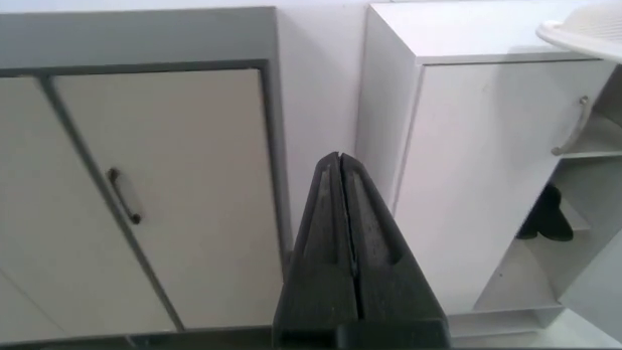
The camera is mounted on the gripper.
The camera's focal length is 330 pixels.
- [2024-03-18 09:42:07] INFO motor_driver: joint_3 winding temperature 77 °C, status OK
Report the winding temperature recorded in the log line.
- 77 °C
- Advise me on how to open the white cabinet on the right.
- Grip its handle and pull gently
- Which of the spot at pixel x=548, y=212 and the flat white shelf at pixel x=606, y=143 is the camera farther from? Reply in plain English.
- For the spot at pixel x=548, y=212 versus the flat white shelf at pixel x=606, y=143, the deeper object is the spot at pixel x=548, y=212.
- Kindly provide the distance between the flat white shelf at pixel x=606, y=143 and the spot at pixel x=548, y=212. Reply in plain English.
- Straight-line distance, the flat white shelf at pixel x=606, y=143 to the spot at pixel x=548, y=212: 7.7 inches.
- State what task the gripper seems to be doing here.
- The gripper is empty and facing some cabinets, perhaps about to open or close a door, but the exact task isn't clear.
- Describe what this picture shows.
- A dark, closed gripper points toward a grey-framed cabinet with pale doors on the left and a white cabinet on the right, which has a pale, rounded object on top and a black item on a shelf beside its door.
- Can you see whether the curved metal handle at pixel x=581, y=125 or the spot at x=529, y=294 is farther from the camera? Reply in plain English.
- Measured from the camera, the farther of the curved metal handle at pixel x=581, y=125 and the spot at x=529, y=294 is the spot at x=529, y=294.
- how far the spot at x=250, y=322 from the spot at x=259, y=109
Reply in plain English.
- The spot at x=250, y=322 and the spot at x=259, y=109 are 21.9 inches apart.
